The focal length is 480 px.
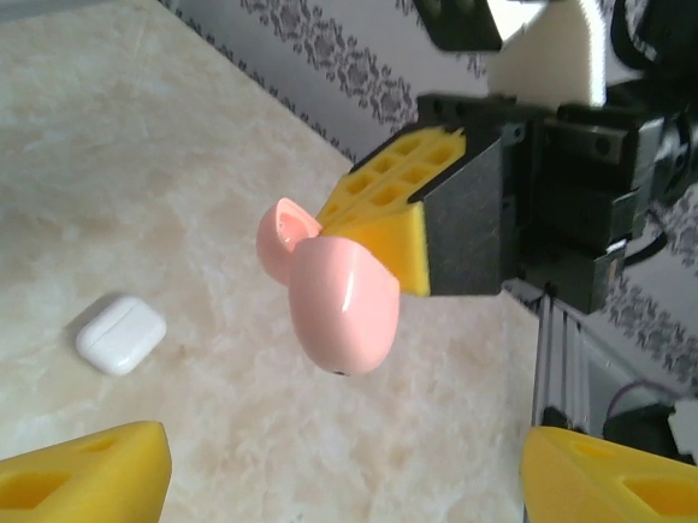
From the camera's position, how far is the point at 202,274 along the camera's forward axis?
420 millimetres

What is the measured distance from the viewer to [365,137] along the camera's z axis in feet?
2.318

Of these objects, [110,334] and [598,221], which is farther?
[110,334]

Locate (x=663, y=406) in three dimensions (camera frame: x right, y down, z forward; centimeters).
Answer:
(29.1, 13.5, 43.3)

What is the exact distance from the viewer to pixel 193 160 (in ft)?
1.624

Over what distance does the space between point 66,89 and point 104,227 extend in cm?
16.7

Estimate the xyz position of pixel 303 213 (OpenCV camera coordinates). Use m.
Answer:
(-0.014, -0.015, 0.149)

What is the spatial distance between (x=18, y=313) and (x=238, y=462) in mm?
187

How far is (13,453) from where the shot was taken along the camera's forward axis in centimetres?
27.4

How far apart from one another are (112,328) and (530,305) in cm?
60.2

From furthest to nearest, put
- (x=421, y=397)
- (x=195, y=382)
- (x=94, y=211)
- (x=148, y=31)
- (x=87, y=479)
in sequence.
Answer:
(x=148, y=31), (x=421, y=397), (x=94, y=211), (x=195, y=382), (x=87, y=479)

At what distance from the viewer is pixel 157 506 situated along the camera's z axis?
0.278ft

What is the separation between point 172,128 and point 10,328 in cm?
27.3

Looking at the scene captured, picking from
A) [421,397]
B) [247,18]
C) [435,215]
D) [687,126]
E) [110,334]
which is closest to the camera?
[435,215]

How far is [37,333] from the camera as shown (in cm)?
31.9

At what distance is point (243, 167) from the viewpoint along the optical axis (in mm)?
532

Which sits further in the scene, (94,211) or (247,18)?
(247,18)

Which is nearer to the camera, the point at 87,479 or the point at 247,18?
the point at 87,479

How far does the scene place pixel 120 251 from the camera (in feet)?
1.276

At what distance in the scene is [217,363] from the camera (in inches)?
14.90

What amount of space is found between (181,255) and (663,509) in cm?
40.5

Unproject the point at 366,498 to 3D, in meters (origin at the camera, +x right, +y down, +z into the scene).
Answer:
(0.014, 0.195, 0.382)

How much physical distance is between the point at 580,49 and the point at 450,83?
49.7 cm
